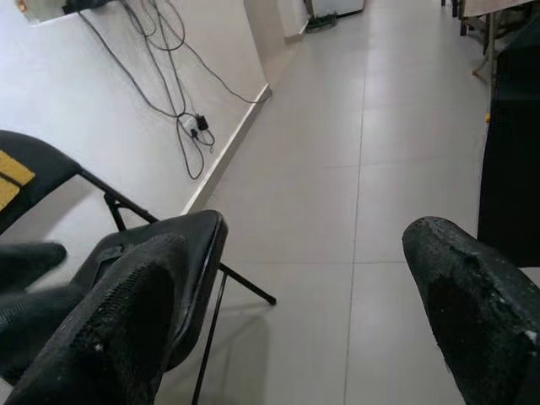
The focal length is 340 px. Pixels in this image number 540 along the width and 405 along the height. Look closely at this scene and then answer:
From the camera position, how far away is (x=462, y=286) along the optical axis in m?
0.072

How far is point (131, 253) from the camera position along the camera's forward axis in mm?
87

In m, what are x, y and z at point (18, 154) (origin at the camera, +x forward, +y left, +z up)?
(0.747, 0.555, 0.097)

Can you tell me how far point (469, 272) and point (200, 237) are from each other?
72.6 centimetres

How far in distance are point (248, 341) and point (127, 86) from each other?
3.253ft

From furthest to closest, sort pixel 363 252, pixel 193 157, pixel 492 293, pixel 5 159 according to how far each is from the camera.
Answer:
pixel 193 157
pixel 363 252
pixel 5 159
pixel 492 293

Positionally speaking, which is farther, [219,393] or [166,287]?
[219,393]

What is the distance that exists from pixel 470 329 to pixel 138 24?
154.9 cm

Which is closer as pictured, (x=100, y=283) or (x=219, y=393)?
(x=100, y=283)

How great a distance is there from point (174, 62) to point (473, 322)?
1.662m

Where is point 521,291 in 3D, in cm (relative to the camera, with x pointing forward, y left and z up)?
(6.2, -4.6, -1.7)

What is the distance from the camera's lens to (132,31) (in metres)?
1.296

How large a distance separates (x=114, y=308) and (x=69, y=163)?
88.7cm

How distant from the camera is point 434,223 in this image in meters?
0.092

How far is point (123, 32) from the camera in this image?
125.1 centimetres

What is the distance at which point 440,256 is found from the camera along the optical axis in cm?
8.1

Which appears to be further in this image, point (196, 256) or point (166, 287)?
point (196, 256)

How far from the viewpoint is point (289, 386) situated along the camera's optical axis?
839mm

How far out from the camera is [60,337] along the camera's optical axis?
0.199ft

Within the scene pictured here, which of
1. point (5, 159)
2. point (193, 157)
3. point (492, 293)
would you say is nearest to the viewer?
point (492, 293)

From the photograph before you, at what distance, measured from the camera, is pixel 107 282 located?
0.242 feet

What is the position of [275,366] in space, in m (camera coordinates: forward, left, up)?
(0.880, -0.011, -0.433)
